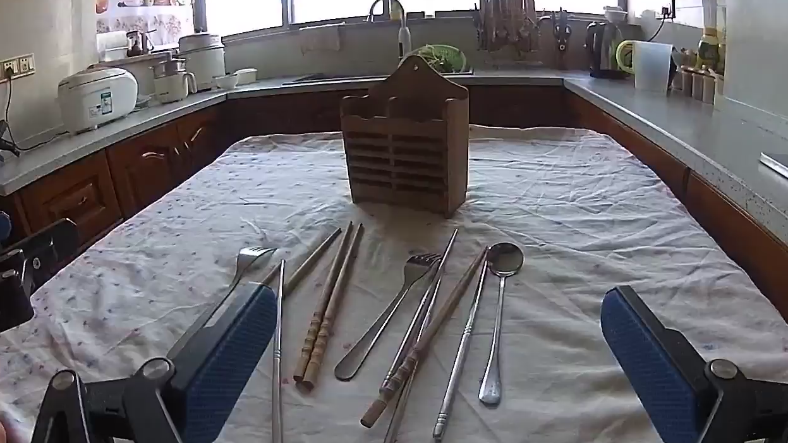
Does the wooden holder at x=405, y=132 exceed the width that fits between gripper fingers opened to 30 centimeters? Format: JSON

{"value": false}

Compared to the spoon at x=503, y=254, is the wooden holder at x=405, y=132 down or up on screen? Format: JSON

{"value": "up"}

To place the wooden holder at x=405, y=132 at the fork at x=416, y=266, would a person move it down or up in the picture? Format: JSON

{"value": "down"}

